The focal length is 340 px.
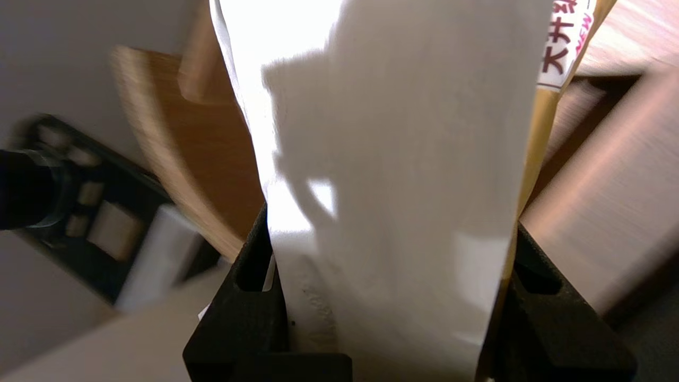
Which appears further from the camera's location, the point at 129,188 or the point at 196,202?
the point at 129,188

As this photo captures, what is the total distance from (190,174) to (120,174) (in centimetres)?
20.0

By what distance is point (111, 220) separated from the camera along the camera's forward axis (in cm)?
39.2

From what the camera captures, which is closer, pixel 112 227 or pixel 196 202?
pixel 196 202

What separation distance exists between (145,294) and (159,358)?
0.227 m

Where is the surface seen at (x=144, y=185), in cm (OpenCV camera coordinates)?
(-21.9, -0.6, 37.5)

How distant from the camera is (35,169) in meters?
0.382

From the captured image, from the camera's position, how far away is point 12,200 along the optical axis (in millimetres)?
360

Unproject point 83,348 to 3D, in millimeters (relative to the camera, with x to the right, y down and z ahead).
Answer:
(-129, 78, 168)

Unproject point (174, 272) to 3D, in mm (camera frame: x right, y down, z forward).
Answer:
(-179, 87, 363)

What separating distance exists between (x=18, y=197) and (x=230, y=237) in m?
0.301

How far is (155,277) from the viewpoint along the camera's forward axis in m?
0.368

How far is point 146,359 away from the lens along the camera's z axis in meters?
0.176

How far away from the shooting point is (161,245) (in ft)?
1.200

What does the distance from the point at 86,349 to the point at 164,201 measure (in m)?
0.220

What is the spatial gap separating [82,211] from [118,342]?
0.307 m

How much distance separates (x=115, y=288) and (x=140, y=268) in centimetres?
5.0

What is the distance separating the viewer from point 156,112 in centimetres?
24.4

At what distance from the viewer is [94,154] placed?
398 millimetres

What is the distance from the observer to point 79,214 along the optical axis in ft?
1.345
